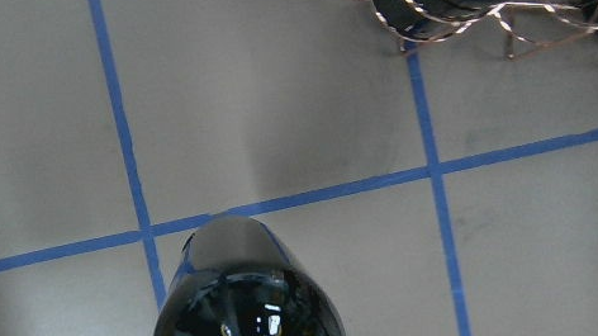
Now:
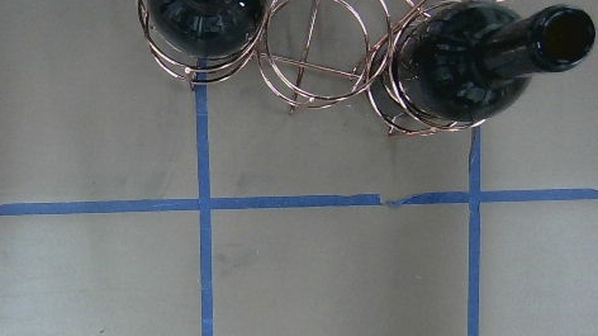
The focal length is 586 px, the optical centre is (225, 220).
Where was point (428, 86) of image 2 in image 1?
out of view
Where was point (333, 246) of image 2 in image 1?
[576, 188]
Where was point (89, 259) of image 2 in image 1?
[325, 248]
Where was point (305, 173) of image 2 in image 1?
[534, 117]
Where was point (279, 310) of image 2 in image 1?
[529, 265]
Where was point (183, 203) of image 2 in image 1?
[411, 173]
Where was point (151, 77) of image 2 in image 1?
[358, 49]
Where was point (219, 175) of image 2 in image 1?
[445, 137]
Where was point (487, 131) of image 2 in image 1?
out of view
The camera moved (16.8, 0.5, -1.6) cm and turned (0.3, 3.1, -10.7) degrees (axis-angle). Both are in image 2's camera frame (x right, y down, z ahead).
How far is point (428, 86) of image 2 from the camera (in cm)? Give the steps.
Same point in image 1: out of view, so can't triangulate
Depth by eye ≈ 35.1 cm
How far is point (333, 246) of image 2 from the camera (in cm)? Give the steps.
Same point in image 1: (576, 188)
Lens distortion: small
Corrected for the turn = (576, 188) rotated by (-0.3, -3.1, 10.7) degrees = (534, 253)
Disparity in x = 534 - 333 = 201 px
Pixels from centre = 534 - 225 = 309 px
Depth = (focal length * move right - pixels from centre * move ahead) / disparity = (586 * 16.8 - 309 * (-1.6)) / 201 = (9844.8 - (-494.4)) / 201 = 10339.2 / 201 = 51.4 cm
